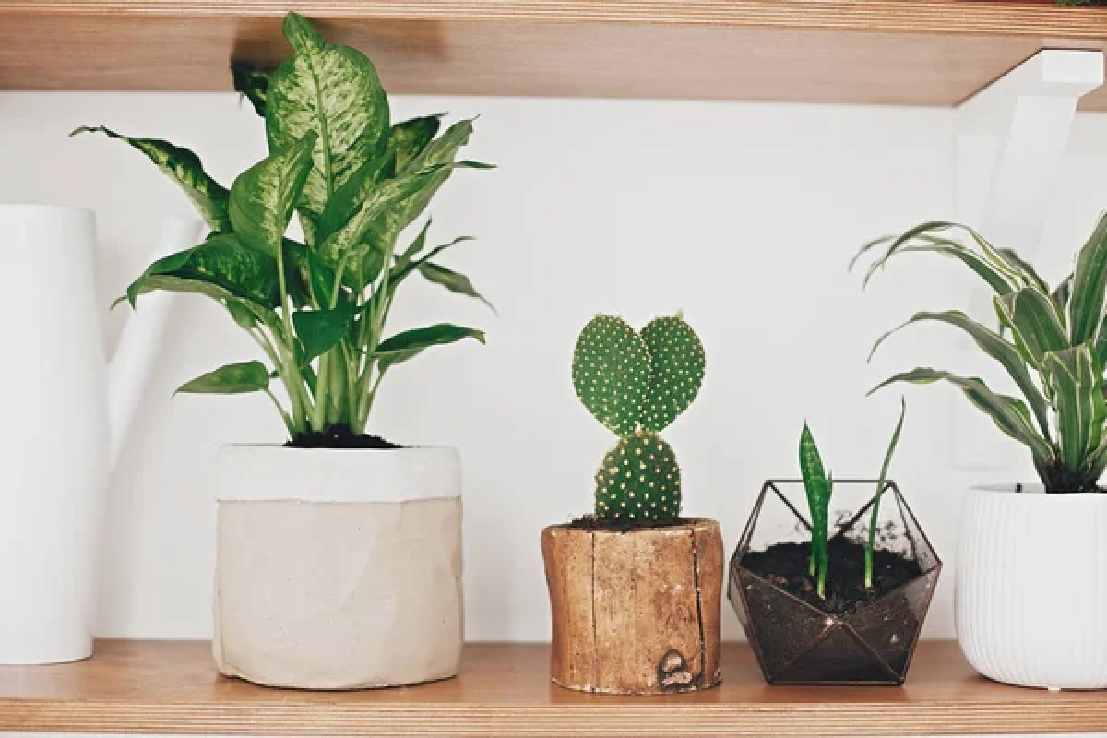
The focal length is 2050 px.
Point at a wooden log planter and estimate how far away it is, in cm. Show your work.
Location: (635, 607)
Edge pixels: (550, 604), (718, 609)
Size in pixels = √((718 − 550)² + (609 − 604)²) = 168 px
True size ≈ 9.3 cm
Distance = focal length × true size / size in pixels = 2050 × 9.3 / 168 = 113.5 cm
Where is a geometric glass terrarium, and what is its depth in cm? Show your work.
Location: (827, 622)
Edge pixels: (834, 480), (840, 685)
Size in pixels = √((840 − 834)² + (685 − 480)²) = 205 px
True size ≈ 11.6 cm
Distance = focal length × true size / size in pixels = 2050 × 11.6 / 205 = 116.0 cm
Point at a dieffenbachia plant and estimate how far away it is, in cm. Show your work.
Location: (336, 224)
Edge pixels: (303, 434), (325, 43)
Size in pixels = √((325 − 303)² + (434 − 43)²) = 392 px
True size ≈ 21.9 cm
Distance = focal length × true size / size in pixels = 2050 × 21.9 / 392 = 114.5 cm
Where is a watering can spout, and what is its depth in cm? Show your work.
Location: (144, 338)
Edge pixels: (111, 467), (183, 218)
Size in pixels = √((183 − 111)² + (467 − 218)²) = 259 px
True size ≈ 15.9 cm
Distance = focal length × true size / size in pixels = 2050 × 15.9 / 259 = 125.8 cm
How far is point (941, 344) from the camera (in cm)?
135.8
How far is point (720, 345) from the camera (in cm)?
135.0
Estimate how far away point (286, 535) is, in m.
1.141
